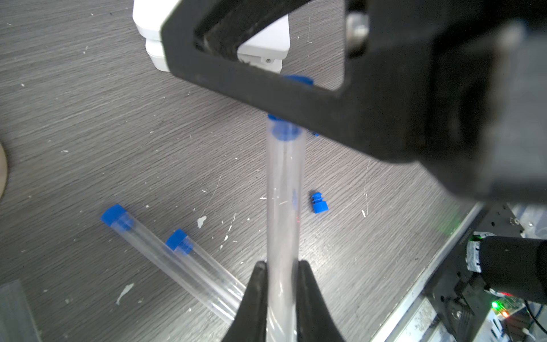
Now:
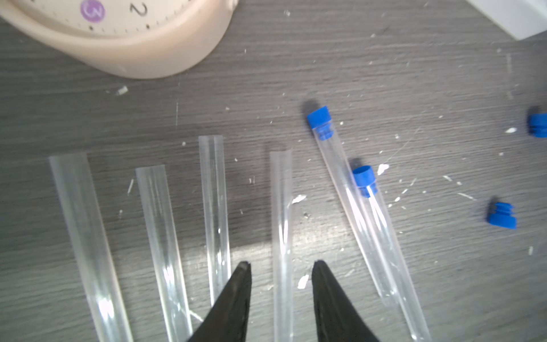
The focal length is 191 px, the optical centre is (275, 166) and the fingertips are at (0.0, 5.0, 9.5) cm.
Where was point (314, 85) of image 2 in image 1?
[109, 191]
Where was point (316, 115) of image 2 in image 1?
[107, 217]
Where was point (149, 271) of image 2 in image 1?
out of view
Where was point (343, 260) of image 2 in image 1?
[196, 318]
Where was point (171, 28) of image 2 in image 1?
out of view
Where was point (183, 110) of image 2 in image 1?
out of view
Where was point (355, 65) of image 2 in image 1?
[143, 159]
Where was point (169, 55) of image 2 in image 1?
out of view
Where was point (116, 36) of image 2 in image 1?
out of view
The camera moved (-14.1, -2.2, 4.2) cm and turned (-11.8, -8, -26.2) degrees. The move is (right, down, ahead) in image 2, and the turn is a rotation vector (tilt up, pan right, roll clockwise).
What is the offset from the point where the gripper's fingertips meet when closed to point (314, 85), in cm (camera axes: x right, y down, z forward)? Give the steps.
Match in image 1: (109, 191)
Lens distortion: small
Corrected for the turn = (109, 191) rotated by (11.8, 8, 26.2) degrees = (160, 87)
Disparity in x = 160 - 314 = -154 px
Pixels from centre = 160 - 275 = -115 px
Depth = (focal length × move right - pixels from centre × move ahead) / disparity = (191 × (-14.1) - (-115) × 4.2) / (-154) = (-2693.1 - (-483)) / (-154) = -2210.1 / (-154) = 14.4 cm
Right of the camera ≈ 2.9 cm
Down from the camera ≈ -5.7 cm
Offset = (right, down, depth) - fingertips = (2.9, -5.7, 14.4) - (0.0, 5.0, 9.5) = (2.9, -10.7, 4.9) cm
Between the fingers? no
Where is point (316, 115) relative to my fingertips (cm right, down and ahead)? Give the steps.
Match in image 1: (107, 217)
Lens distortion: small
Corrected for the turn = (107, 217) rotated by (11.8, 8, 26.2) degrees = (152, 109)
Disparity in x = 152 - 316 = -164 px
Pixels from centre = 152 - 275 = -123 px
Depth = (focal length × move right - pixels from centre × move ahead) / disparity = (191 × (-14.1) - (-123) × 4.2) / (-164) = (-2693.1 - (-516.6)) / (-164) = -2176.5 / (-164) = 13.3 cm
Right of the camera ≈ 2.8 cm
Down from the camera ≈ -3.3 cm
Offset = (right, down, depth) - fingertips = (2.8, -3.3, 13.3) - (0.0, 5.0, 9.5) = (2.8, -8.3, 3.8) cm
Between the fingers? no
